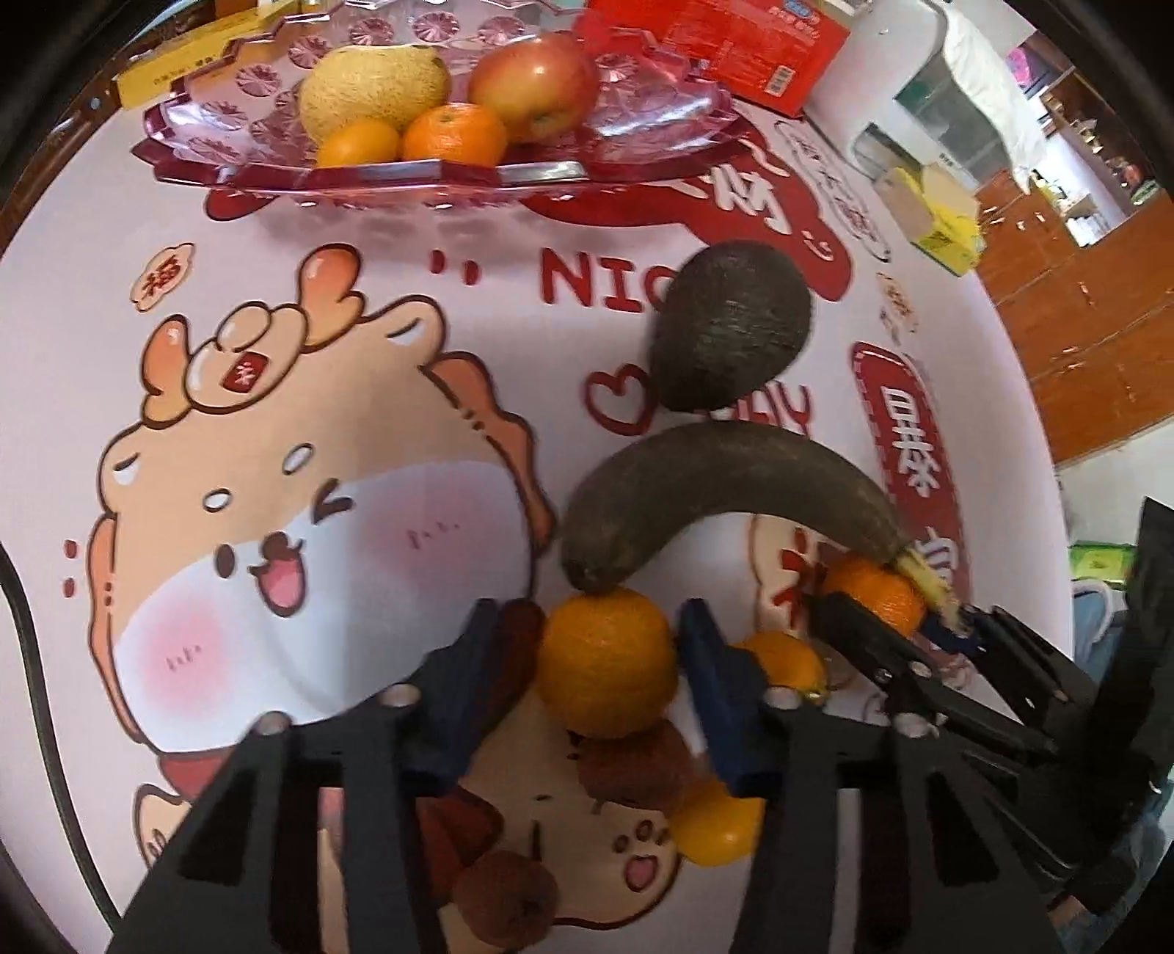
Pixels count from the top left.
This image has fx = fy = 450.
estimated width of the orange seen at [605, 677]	3.5 cm.
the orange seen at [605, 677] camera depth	9.9 cm.
